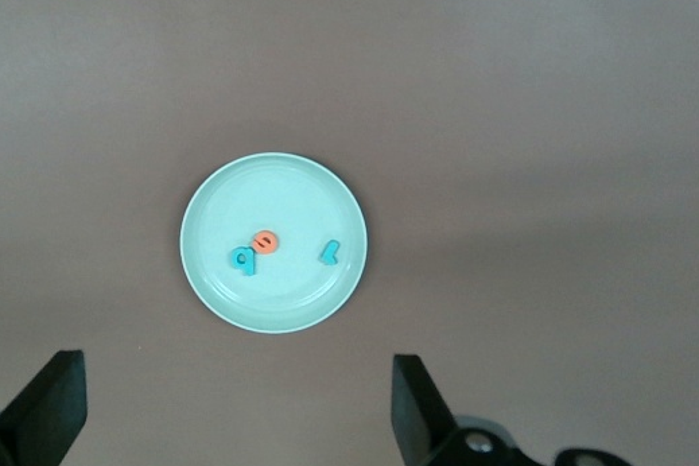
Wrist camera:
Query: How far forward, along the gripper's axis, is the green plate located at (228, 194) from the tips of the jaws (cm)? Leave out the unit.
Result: 40.4
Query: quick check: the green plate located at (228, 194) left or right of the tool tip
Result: left
